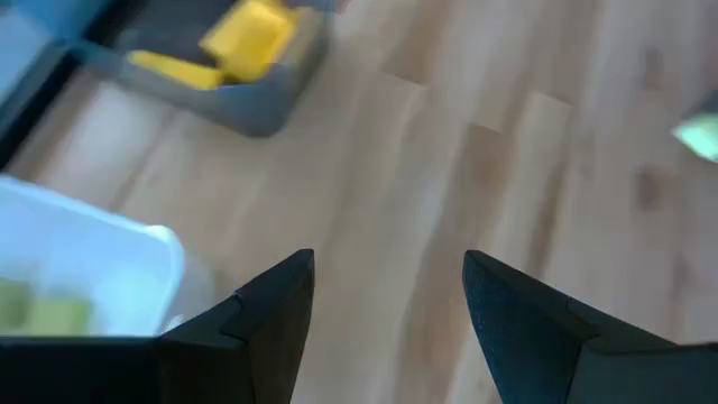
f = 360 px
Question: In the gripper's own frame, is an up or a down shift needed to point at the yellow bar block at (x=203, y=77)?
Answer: up

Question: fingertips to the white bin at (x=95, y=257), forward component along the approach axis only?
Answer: 0.127 m

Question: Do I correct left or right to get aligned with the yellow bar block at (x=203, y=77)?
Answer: left

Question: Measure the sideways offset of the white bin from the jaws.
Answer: left by 0.197 m

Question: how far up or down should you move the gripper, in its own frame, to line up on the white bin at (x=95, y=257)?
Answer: down by 0.065 m

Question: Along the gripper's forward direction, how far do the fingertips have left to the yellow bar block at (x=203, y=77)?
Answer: 0.197 m

